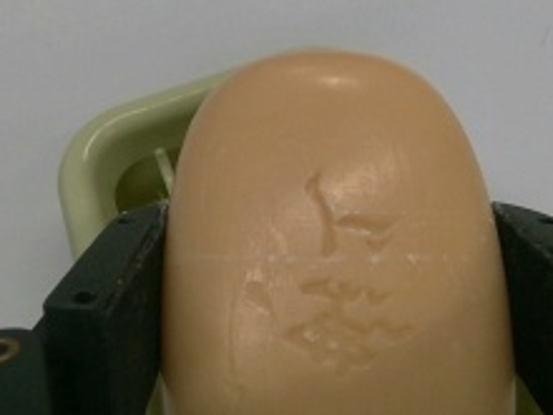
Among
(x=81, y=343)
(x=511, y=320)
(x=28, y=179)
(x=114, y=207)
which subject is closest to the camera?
(x=81, y=343)

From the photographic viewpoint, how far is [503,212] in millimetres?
92

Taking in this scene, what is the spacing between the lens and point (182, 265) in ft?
0.266

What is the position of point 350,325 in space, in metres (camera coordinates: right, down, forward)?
(0.010, 0.016, 0.074)

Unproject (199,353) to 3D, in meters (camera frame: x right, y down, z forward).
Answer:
(-0.011, 0.020, 0.075)

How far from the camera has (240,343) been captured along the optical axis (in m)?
0.074

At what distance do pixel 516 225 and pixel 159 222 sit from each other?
0.191 ft

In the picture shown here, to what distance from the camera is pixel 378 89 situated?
0.090 m

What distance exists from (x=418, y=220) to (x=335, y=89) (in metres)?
0.026

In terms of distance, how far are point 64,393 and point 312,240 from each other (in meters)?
0.038

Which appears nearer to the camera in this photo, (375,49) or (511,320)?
(511,320)

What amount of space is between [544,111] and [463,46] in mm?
34

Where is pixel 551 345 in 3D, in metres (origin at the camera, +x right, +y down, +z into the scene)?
(0.039, 0.020, 0.077)

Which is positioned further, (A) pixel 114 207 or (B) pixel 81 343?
(A) pixel 114 207

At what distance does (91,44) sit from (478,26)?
13.3 centimetres

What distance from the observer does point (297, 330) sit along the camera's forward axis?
7.4 cm

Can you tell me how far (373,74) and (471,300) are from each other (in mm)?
40

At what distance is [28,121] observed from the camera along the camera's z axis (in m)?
0.175

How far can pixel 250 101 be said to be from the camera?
9.0cm

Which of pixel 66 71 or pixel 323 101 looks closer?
pixel 323 101

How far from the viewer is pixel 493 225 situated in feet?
0.295

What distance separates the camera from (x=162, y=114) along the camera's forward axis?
0.137 meters

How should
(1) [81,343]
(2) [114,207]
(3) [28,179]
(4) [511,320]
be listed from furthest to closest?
(3) [28,179] > (2) [114,207] > (4) [511,320] > (1) [81,343]
